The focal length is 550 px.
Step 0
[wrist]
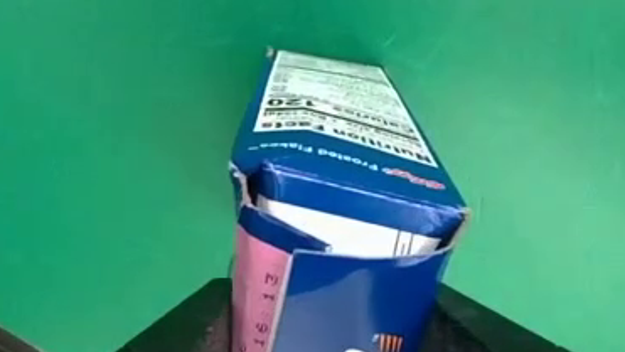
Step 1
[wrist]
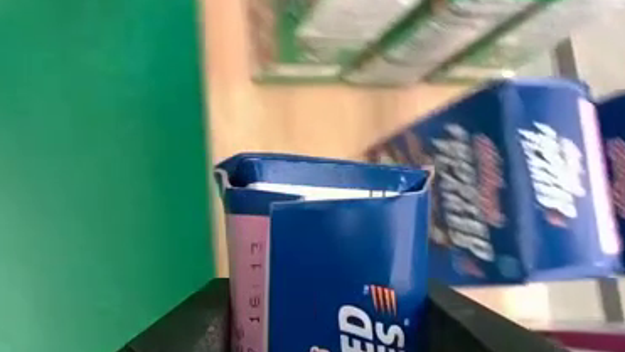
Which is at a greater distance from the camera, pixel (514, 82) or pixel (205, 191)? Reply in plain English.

Pixel (205, 191), by depth.

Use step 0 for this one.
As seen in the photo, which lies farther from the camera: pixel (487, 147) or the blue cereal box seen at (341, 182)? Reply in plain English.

Pixel (487, 147).

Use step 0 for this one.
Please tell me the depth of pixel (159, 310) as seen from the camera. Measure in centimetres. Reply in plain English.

Maybe 24.4 centimetres.

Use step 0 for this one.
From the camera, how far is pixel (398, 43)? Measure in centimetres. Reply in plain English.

Looks like 20.1 centimetres.

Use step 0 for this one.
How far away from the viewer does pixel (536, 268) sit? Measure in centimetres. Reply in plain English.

I'd say 23.5 centimetres.

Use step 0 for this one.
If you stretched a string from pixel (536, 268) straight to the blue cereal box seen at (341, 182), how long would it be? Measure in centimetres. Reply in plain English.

About 17.6 centimetres apart.

